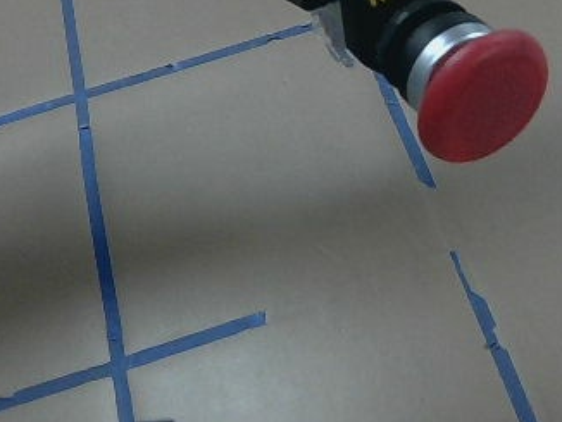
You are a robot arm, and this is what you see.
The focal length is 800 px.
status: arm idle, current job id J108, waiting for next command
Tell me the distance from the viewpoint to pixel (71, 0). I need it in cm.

72.6 centimetres

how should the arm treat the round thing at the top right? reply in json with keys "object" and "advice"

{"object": "round red knob or button", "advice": "avoid bumping or pressing it by accident, since it may be a stop button"}

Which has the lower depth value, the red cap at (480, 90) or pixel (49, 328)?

The red cap at (480, 90)

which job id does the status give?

J108

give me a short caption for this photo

red-topped device above a taped surface

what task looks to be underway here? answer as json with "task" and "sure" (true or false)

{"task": "unclear, maybe setting up or moving over a marked-out work area", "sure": false}

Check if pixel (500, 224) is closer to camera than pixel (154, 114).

Yes

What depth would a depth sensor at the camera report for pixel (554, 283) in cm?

51.7 centimetres

